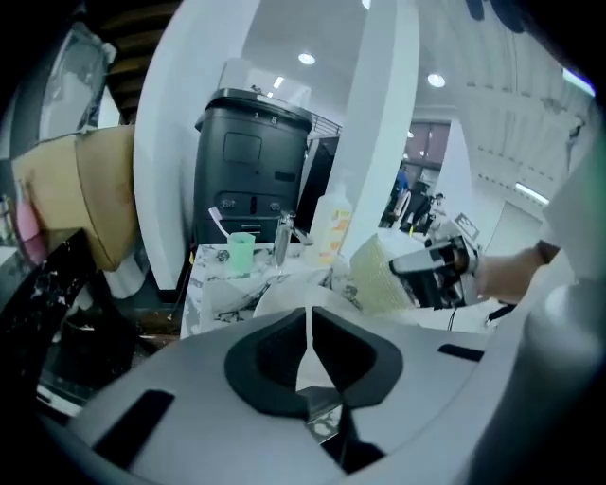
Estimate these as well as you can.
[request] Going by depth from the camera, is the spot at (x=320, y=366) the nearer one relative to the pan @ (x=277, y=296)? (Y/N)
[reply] Y
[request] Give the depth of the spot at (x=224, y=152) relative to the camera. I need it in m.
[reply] About 0.508 meters from the camera.
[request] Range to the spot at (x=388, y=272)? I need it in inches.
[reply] Estimated at 7.5 inches.
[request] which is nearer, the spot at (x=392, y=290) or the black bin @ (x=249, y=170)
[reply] It's the spot at (x=392, y=290).
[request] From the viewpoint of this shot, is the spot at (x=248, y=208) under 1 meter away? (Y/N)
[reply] Y
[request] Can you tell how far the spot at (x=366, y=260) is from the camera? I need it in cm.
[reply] About 22.1 centimeters from the camera.
